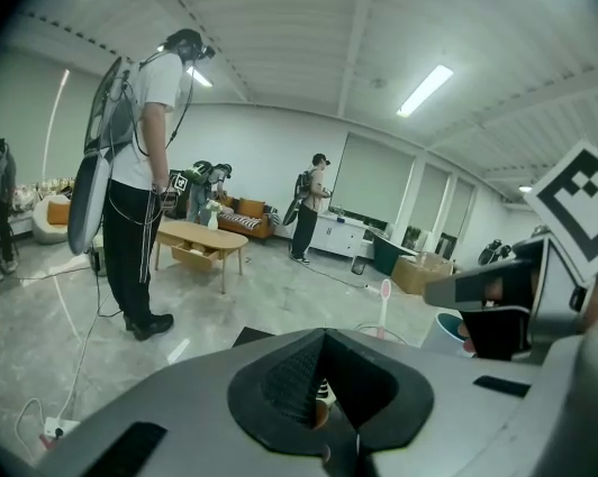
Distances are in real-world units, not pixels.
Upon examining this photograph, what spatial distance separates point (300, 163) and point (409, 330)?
3.272m

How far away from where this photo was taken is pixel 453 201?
2938 millimetres

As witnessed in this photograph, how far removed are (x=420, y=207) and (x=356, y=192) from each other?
4.896ft

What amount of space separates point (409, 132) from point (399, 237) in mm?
2172

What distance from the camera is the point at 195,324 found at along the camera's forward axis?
3.446ft

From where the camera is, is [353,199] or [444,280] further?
[353,199]

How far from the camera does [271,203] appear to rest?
3462mm

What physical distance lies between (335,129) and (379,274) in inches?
115.74

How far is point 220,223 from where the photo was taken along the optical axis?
297.9 cm

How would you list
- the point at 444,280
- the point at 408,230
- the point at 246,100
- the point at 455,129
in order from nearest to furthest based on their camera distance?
1. the point at 444,280
2. the point at 455,129
3. the point at 246,100
4. the point at 408,230

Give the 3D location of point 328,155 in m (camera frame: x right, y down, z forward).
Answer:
(0.560, -1.661, 3.164)

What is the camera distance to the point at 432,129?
7.246 feet

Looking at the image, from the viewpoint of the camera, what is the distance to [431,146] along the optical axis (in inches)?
97.34

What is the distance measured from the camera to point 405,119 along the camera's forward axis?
2314 millimetres

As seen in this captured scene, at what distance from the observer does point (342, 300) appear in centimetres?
176.6

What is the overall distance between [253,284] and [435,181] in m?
4.071

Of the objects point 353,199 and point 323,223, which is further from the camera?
point 353,199

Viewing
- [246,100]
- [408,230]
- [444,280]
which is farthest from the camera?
[408,230]

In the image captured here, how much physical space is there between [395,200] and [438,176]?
1.218 metres

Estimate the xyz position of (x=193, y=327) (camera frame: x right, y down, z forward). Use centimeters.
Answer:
(-75.4, 60.8, 103.1)

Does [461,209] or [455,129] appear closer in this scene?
[455,129]

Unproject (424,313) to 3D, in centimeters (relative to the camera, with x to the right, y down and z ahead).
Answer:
(157.1, 95.8, 168.5)

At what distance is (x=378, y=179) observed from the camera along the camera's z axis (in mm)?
3192
